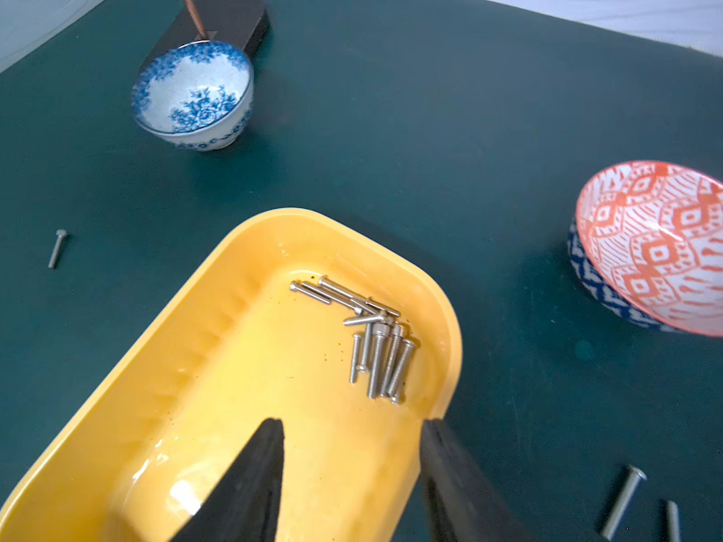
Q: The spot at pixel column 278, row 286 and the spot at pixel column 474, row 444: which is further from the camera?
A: the spot at pixel column 278, row 286
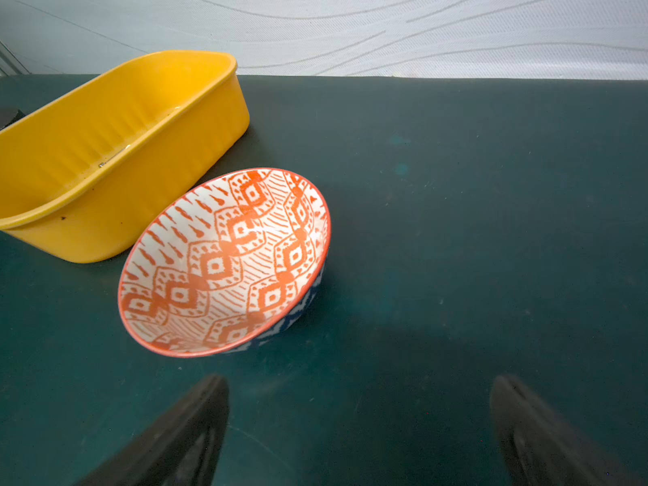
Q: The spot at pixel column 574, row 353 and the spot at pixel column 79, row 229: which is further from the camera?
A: the spot at pixel column 79, row 229
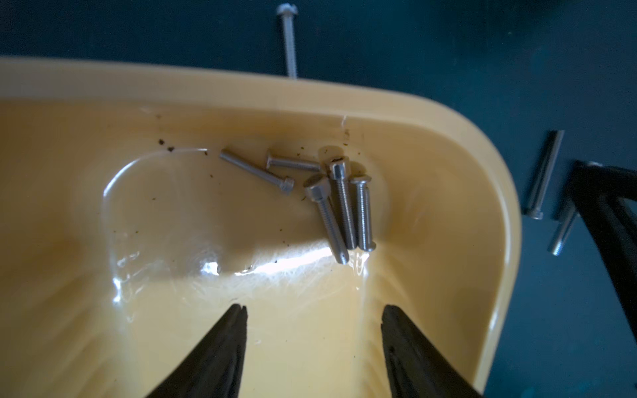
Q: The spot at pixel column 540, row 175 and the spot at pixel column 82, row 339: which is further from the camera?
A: the spot at pixel column 540, row 175
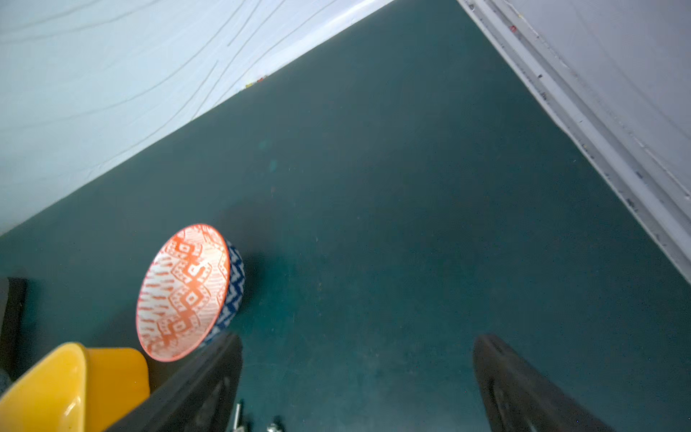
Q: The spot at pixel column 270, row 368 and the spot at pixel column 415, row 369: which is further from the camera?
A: the spot at pixel column 270, row 368
